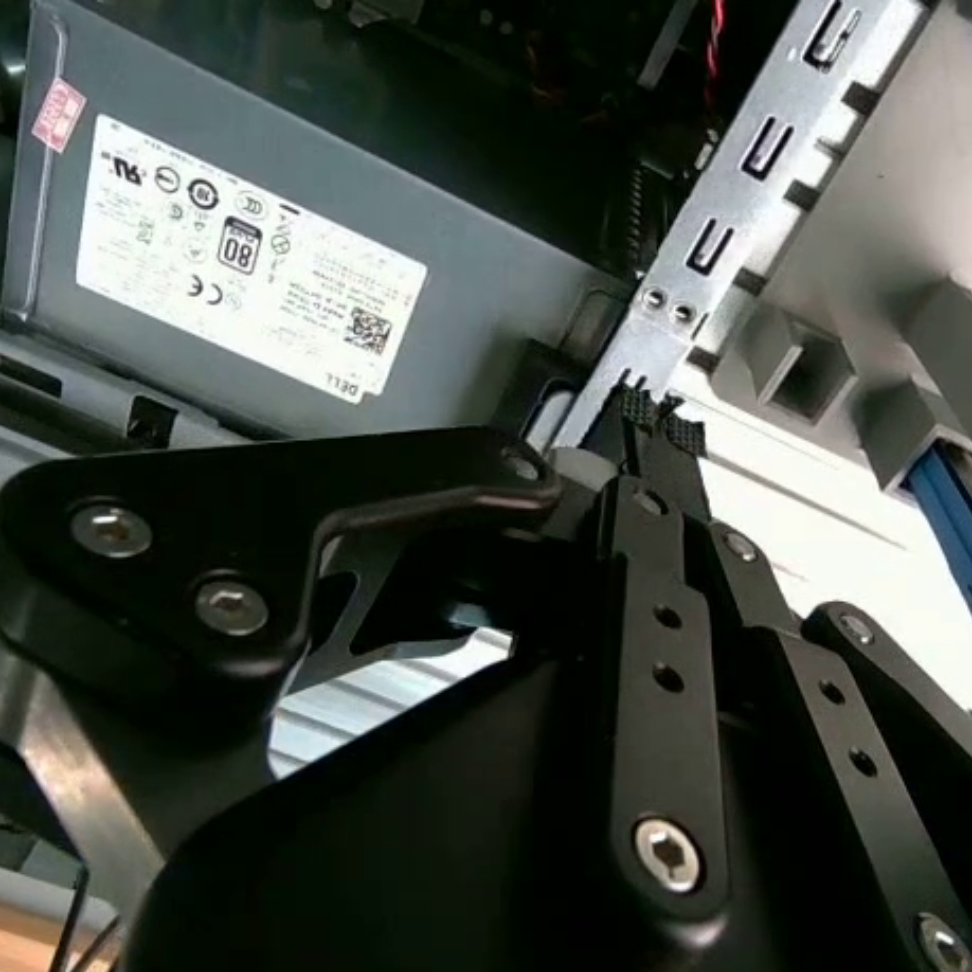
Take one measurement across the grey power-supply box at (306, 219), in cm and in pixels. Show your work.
Real size ≈ 13.3 cm
Edges: (15, 190), (588, 247)
Size in pixels = √((588 - 15)² + (247 - 190)²) = 576 px
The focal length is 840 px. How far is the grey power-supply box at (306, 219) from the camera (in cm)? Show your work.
Depth = focal length × real size / size in pixels = 840 × 13.3 / 576 = 19.4 cm
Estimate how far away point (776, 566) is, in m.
0.43
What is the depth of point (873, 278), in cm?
34.4
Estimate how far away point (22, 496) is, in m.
0.07
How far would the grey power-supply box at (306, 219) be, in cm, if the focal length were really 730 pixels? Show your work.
Depth = focal length × real size / size in pixels = 730 × 13.3 / 576 = 16.9 cm
